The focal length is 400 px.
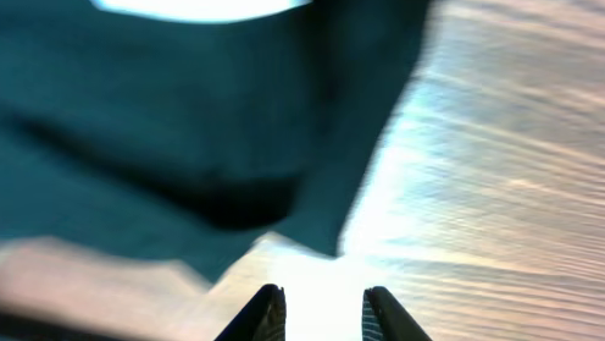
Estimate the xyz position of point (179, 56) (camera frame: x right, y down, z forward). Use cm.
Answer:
(-4.7, -4.3, 15.2)

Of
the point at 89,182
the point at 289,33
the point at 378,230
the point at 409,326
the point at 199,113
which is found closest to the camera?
the point at 409,326

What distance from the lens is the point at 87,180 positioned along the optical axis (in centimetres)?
21.6

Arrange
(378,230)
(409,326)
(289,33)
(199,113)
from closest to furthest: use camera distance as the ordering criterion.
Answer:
1. (409,326)
2. (289,33)
3. (199,113)
4. (378,230)

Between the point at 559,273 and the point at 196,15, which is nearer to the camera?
the point at 196,15

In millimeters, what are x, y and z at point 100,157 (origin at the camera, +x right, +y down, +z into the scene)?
(-100, -7, 201)

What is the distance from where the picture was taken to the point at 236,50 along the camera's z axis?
0.475 feet

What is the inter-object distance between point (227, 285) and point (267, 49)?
173 millimetres

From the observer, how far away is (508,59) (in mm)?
128

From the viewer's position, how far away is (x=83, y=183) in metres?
0.22

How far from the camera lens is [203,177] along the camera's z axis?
19.5 centimetres

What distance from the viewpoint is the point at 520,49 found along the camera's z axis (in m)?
0.12

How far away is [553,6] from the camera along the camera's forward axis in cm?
11.4

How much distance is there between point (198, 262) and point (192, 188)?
0.07m

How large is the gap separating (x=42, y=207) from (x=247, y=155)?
0.15 m

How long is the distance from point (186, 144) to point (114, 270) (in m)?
0.15

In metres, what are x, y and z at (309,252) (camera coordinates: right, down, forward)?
(0.004, 0.045, 0.221)

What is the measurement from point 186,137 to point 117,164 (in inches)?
1.88

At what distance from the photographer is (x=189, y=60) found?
15.2cm

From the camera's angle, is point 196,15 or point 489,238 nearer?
point 196,15

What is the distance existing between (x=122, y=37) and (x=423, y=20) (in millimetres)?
111

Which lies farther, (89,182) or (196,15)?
(89,182)

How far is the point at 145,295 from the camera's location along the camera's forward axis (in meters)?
0.30
